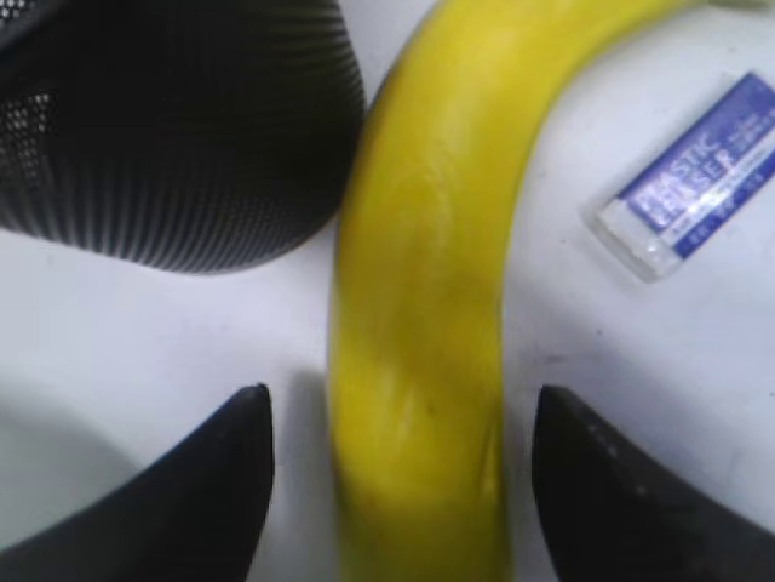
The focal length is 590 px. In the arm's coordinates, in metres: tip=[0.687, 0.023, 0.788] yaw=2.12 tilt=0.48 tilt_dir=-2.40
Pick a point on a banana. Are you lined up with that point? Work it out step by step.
Banana: at (424, 304)
Going straight down, the gripper lands at: (401, 445)
Error right in the image ≈ 0.005 m
Error up in the image ≈ 0.027 m
Image right, in the arm's axes = (cos(yaw), sin(yaw)) = (cos(2.12), sin(2.12)) = (-0.522, 0.853)
Image up, in the arm's axes = (-sin(yaw), cos(yaw)) = (-0.853, -0.522)
Move = error right × image right + error up × image up = 0.005 × (-0.522, 0.853) + 0.027 × (-0.853, -0.522) = (-0.026, -0.010) m
Goal = tip + move = (0.687, 0.023) + (-0.026, -0.010) = (0.661, 0.013) m
Length of the move = √((-0.026)² + (-0.010)²) = 0.028 m
Lined up (within 0.02 m)? 0.028 ≥ 0.02, so no
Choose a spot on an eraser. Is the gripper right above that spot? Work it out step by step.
Eraser: at (689, 178)
Going straight down, the gripper lands at: (401, 445)
Error right in the image ≈ 0.061 m
Error up in the image ≈ 0.056 m
Image right, in the arm's axes = (cos(yaw), sin(yaw)) = (cos(2.12), sin(2.12)) = (-0.522, 0.853)
Image up, in the arm's axes = (-sin(yaw), cos(yaw)) = (-0.853, -0.522)
Move = error right × image right + error up × image up = 0.061 × (-0.522, 0.853) + 0.056 × (-0.853, -0.522) = (-0.080, 0.023) m
Goal = tip + move = (0.687, 0.023) + (-0.080, 0.023) = (0.607, 0.046) m
Length of the move = √((-0.080)² + 0.023²) = 0.083 m
Lined up (within 0.02 m)? 0.083 ≥ 0.02, so no
